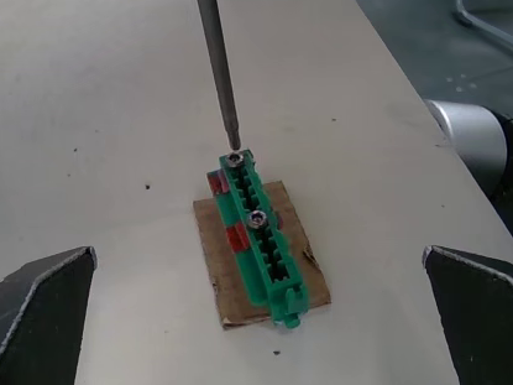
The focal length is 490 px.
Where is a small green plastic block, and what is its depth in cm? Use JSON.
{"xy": [271, 276], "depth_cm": 11.6}
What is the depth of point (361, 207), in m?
0.14
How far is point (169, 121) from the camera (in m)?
0.16
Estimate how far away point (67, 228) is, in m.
0.14
